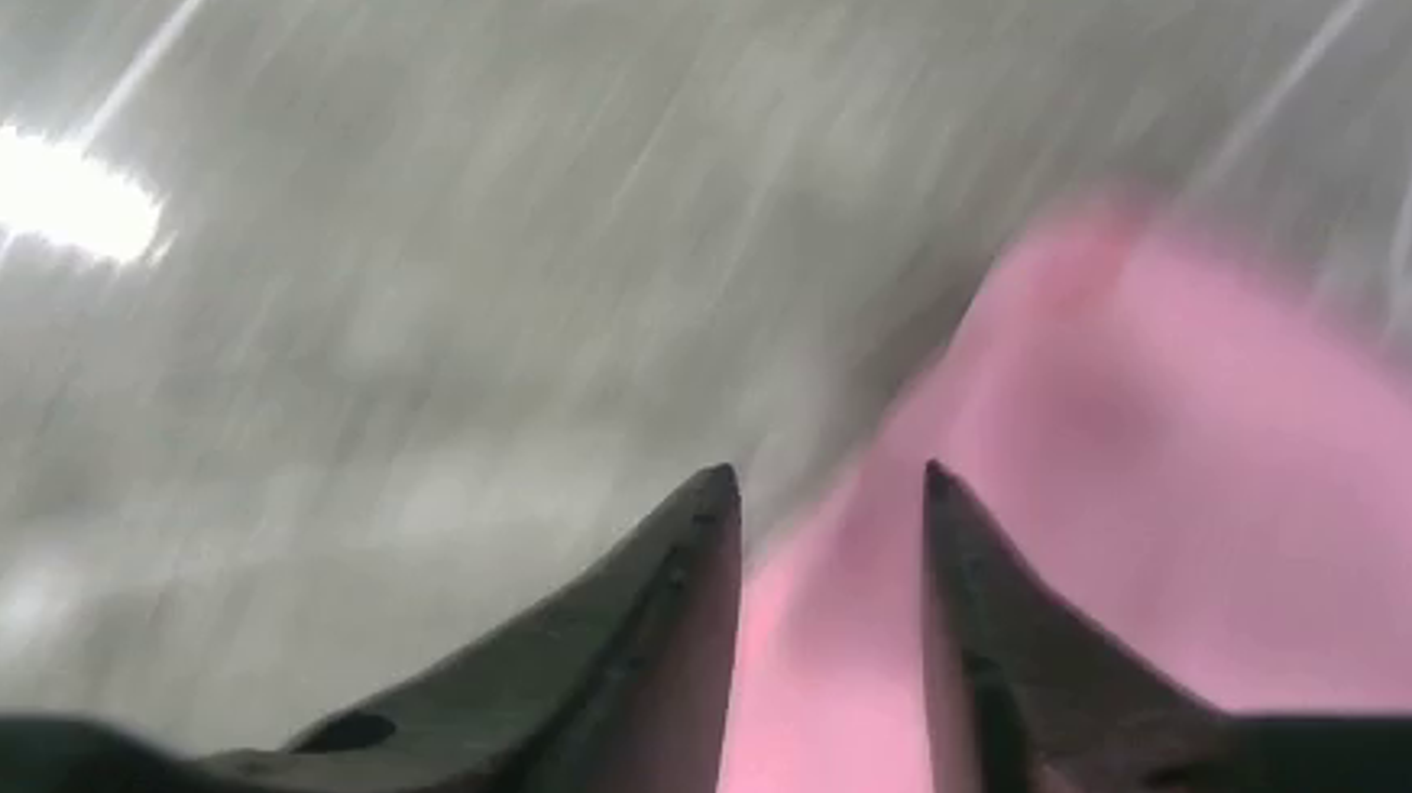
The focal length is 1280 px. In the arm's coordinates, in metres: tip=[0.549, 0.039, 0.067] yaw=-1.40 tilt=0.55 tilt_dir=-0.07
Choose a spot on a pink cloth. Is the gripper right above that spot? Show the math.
Pink cloth: at (1229, 483)
Spot straight below the gripper: (799, 384)
Offset right in the image ≈ 0.064 m
Offset up in the image ≈ -0.017 m
Image right, in the arm's axes = (cos(yaw), sin(yaw)) = (cos(-1.40), sin(-1.40)) = (0.170, -0.985)
Image up, in the arm's axes = (-sin(yaw), cos(yaw)) = (0.985, 0.170)
Move = offset right · image right + offset up · image up = 0.064 · (0.170, -0.985) + (-0.017) · (0.985, 0.170) = (-0.006, -0.066) m
Target = tip + move = (0.549, 0.039) + (-0.006, -0.066) = (0.543, -0.027) m
Length of the move = √((-0.006)² + (-0.066)²) = 0.066 m
Lined up (within 0.02 m)? 0.066 ≥ 0.02, so no
